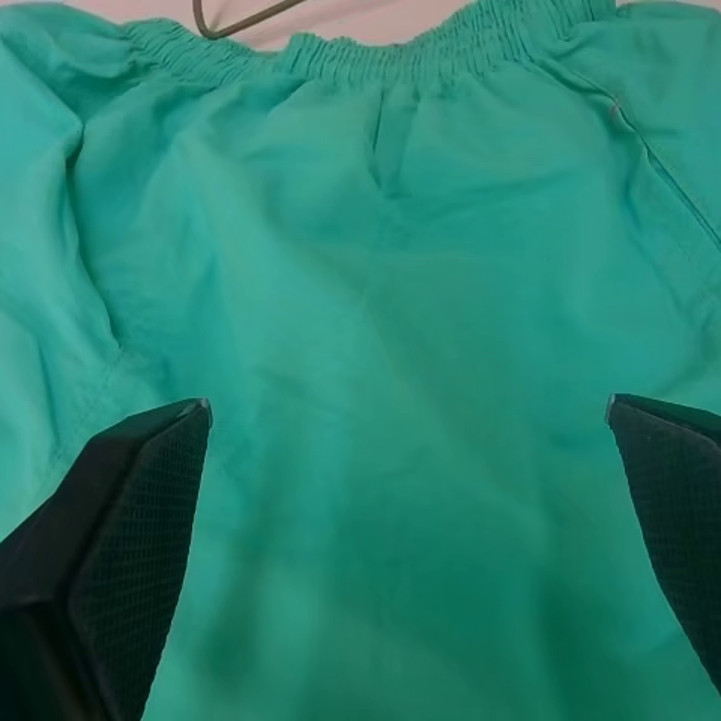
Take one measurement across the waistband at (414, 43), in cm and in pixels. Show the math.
Real span ≈ 17.7 cm
Endpoints: (152, 59), (566, 35)
Span in the image = √((566 − 152)² + (59 − 35)²) = 415 px
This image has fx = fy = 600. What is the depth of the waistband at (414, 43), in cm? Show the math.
Depth = focal length × real span ÷ span in the image = 600 × 17.7 ÷ 415 = 25.6 cm
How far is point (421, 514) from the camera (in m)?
0.156
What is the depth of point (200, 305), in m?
0.203
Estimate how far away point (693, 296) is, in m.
0.172
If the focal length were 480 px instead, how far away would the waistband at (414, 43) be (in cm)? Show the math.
Depth = focal length × real span ÷ span in the image = 480 × 17.7 ÷ 415 = 20.5 cm
